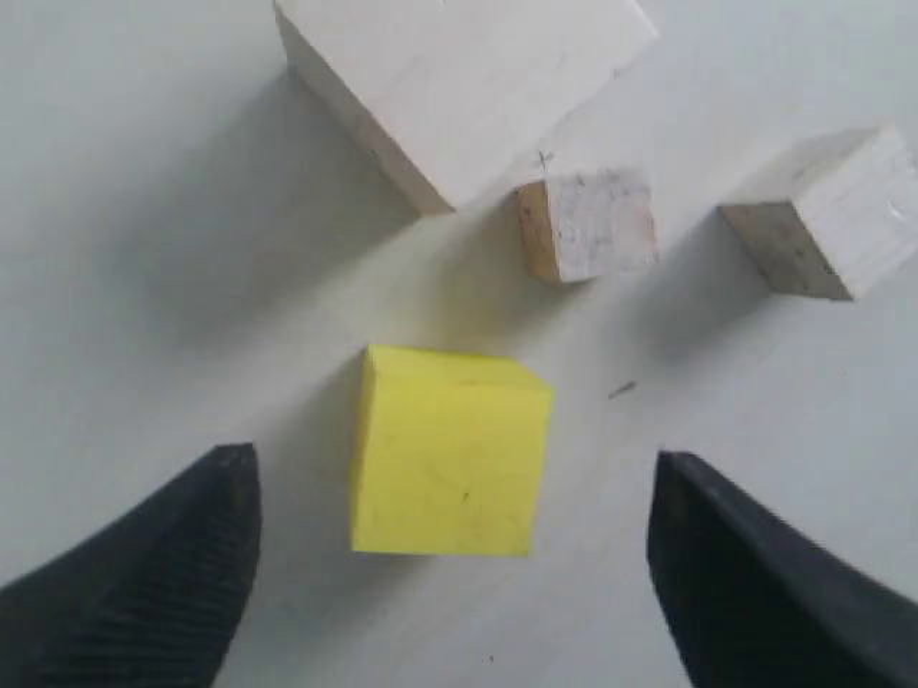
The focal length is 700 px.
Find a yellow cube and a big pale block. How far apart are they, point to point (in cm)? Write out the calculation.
Yellow cube: at (453, 423), depth ≈ 22.5 cm
Big pale block: at (448, 86), depth ≈ 19.6 cm
Gap across the image ≈ 9.8 cm
Depth gap = 22.5 - 19.6 = 2.9 cm
Total distance = sqrt(gap across the image^2 + depth gap^2) = sqrt(9.8^2 + 2.9^2) = 10.2 cm
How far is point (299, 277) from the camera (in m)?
0.27
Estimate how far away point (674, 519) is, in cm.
10.8
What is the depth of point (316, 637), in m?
0.29
